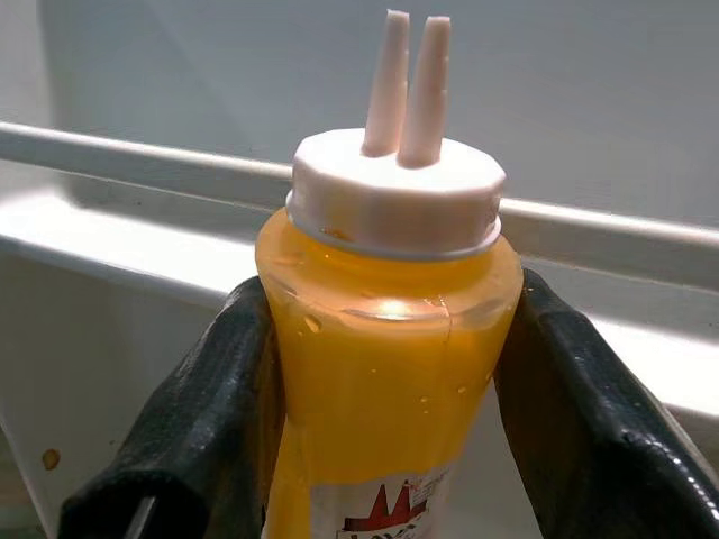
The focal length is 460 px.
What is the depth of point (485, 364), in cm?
7.4
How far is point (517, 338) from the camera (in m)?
0.077
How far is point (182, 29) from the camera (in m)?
0.209
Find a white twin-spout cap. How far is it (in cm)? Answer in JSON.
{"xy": [388, 190], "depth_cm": 5.9}
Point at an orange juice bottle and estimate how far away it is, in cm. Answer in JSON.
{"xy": [390, 274], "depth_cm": 6.5}
